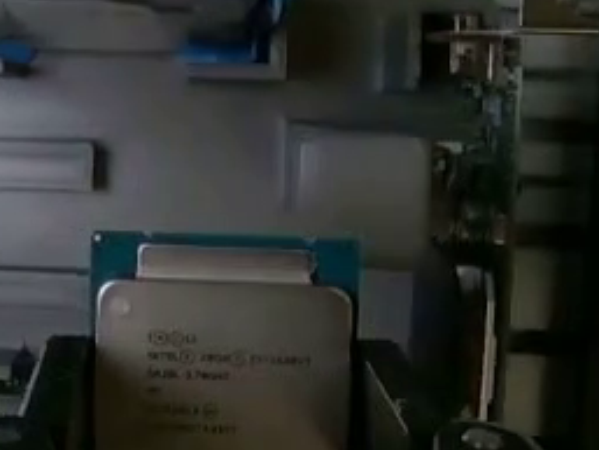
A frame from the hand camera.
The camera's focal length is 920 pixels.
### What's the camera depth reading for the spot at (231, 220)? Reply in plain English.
The photo places the spot at (231, 220) at a depth of 13.3 inches.

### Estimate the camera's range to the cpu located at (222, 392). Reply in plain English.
The range from the camera to the cpu located at (222, 392) is 5.6 inches.

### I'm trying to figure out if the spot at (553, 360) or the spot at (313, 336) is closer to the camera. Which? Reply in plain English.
In the comparison between the spot at (553, 360) and the spot at (313, 336), the closer to the camera is the spot at (313, 336).

